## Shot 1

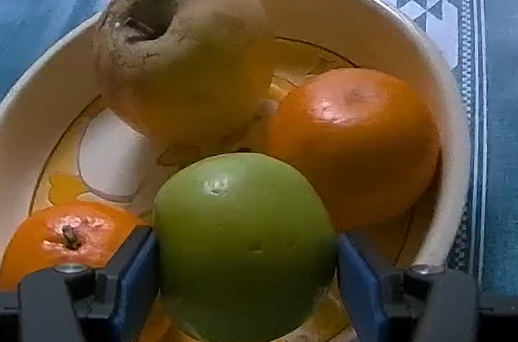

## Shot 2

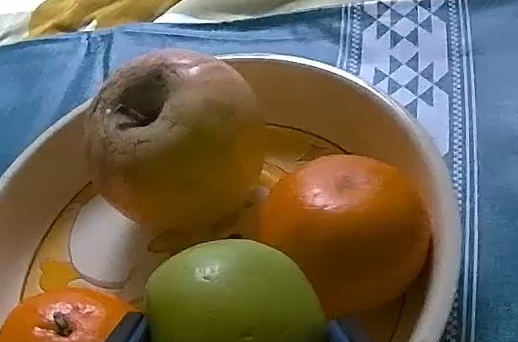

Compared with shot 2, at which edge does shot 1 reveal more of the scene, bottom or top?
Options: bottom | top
bottom
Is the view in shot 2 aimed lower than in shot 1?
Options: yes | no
no
